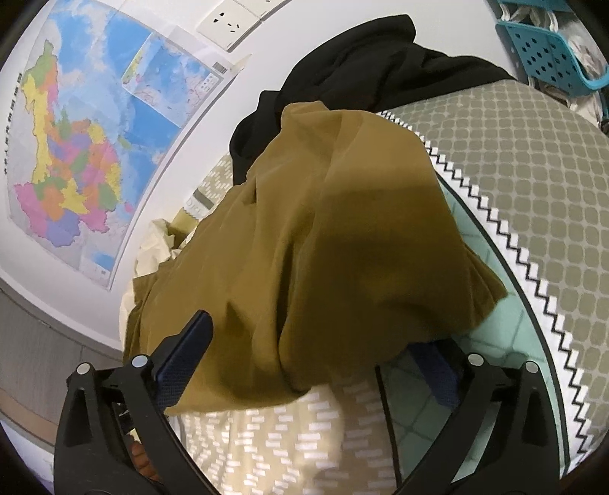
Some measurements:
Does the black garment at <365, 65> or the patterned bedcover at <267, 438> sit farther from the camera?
the black garment
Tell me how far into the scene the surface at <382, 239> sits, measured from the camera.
3.0in
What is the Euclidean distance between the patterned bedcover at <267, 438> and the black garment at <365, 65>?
15.0in
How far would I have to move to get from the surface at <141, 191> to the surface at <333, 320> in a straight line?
23.6in
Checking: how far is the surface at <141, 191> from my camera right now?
18.7in
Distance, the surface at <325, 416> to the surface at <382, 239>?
4.1in
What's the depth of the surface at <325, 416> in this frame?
4.3in
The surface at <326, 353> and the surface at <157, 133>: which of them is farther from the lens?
the surface at <157, 133>
